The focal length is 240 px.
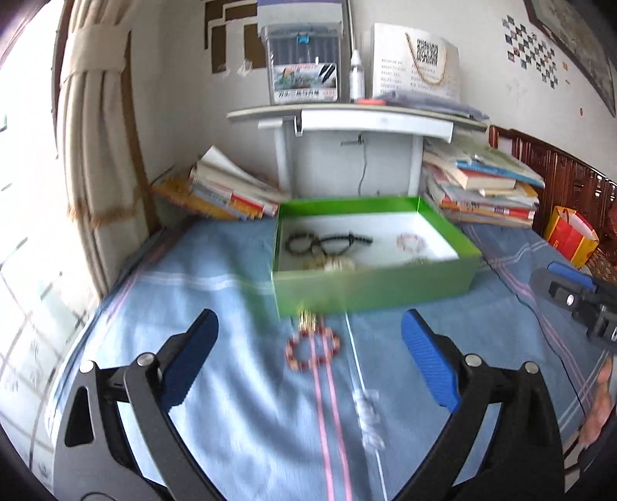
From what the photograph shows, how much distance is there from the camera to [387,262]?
0.372m

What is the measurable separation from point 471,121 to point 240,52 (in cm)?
55.0

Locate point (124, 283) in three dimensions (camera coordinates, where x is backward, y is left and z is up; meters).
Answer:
(-0.339, 0.341, -0.073)

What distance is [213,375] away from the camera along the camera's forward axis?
215mm

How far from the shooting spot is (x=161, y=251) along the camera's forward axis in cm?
42.8

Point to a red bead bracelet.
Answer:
(312, 349)

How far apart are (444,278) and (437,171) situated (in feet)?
1.068

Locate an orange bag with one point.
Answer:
(571, 235)

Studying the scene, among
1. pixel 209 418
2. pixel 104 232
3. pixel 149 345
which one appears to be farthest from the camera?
pixel 104 232

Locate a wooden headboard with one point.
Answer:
[559, 170]

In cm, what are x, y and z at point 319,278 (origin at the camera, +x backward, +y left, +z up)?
(-25.1, -1.2, -3.6)

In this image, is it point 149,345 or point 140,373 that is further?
point 149,345

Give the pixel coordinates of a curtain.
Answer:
(96,127)

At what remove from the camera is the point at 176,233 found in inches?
19.13

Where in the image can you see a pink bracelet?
(411, 242)

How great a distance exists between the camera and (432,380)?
0.231 feet

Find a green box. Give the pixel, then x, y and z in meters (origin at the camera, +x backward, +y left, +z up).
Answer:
(370, 293), at (-0.270, -0.074, -0.058)

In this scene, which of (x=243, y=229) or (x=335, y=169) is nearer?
(x=243, y=229)

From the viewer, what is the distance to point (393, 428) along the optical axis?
0.159 m

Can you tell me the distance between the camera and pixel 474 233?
0.421m

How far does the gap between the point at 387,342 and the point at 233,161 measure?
22.31 inches

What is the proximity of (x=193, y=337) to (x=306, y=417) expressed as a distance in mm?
163

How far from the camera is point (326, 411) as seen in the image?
183 mm
